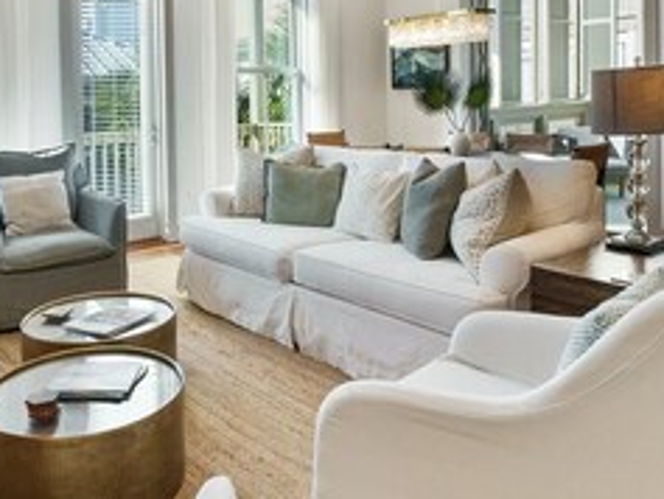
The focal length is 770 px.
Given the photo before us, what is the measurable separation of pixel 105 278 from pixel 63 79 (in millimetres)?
1928

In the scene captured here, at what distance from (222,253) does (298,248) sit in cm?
59

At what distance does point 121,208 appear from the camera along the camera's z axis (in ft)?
13.4

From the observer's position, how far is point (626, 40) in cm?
733

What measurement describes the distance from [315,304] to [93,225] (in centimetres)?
151

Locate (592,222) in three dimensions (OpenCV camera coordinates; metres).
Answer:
(1.12, -0.13, 3.46)

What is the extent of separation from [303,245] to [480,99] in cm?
351

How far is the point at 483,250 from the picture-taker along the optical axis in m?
3.14

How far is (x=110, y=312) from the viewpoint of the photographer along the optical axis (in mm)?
3066

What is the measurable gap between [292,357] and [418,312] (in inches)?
31.6

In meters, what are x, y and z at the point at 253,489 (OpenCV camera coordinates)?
(-0.26, 0.75, 2.46)

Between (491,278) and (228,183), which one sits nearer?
(491,278)

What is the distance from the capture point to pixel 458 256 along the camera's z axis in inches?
130

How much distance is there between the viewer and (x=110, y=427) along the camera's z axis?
212 cm

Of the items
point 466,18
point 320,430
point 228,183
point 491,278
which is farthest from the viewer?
point 228,183

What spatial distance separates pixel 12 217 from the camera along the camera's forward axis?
4.16 metres

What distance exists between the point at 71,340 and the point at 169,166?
3392 mm

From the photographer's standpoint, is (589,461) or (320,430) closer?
(589,461)

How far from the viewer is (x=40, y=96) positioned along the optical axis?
5166 mm

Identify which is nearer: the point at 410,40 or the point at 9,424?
the point at 9,424

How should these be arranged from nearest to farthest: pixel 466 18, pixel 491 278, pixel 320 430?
pixel 320 430 < pixel 491 278 < pixel 466 18

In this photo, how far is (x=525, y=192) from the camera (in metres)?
3.27

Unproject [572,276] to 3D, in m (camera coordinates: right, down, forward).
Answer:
(0.85, 0.09, 2.86)
